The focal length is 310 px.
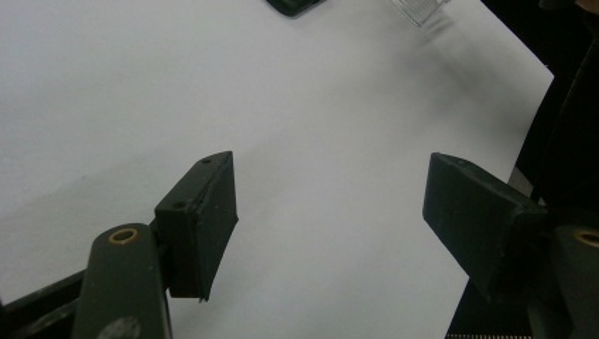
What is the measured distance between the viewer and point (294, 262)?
15.9 cm

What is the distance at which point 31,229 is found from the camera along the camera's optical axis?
0.119 m

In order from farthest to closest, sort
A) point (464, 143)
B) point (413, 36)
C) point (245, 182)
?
point (413, 36) > point (464, 143) > point (245, 182)

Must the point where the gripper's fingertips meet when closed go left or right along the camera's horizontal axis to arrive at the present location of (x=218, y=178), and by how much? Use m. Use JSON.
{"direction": "left", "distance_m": 0.033}

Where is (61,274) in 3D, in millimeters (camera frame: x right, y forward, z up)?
(-91, 116, -40)

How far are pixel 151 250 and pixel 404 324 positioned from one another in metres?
0.156

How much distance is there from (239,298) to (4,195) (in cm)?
10.3

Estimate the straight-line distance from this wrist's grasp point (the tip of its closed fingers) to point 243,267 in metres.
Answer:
0.068

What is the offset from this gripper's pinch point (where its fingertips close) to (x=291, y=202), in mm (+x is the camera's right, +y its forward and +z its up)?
(-14, 63, -17)

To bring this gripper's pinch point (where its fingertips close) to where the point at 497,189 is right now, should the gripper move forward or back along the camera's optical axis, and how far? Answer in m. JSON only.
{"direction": "back", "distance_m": 0.033}

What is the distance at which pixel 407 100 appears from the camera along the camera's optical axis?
0.270 m

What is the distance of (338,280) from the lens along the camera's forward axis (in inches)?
6.50

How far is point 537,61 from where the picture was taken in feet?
1.507

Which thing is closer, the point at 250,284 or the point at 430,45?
the point at 250,284

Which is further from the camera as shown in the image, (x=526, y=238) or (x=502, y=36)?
(x=502, y=36)

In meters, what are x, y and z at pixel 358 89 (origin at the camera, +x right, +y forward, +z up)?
(0.047, 0.246, 0.064)

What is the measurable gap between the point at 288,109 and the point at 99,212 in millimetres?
123

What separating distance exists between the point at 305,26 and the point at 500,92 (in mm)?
259

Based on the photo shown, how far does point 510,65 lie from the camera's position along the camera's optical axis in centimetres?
41.0

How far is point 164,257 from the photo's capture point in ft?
0.223

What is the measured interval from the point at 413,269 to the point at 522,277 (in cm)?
12.2

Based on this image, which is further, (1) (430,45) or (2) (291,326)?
(1) (430,45)

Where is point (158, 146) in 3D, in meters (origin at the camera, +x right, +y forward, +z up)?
(-0.071, 0.155, 0.012)

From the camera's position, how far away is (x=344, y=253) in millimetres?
174

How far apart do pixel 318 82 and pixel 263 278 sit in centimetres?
14.7

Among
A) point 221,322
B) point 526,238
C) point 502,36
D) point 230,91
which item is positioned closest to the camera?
point 526,238

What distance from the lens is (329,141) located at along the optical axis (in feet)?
0.682
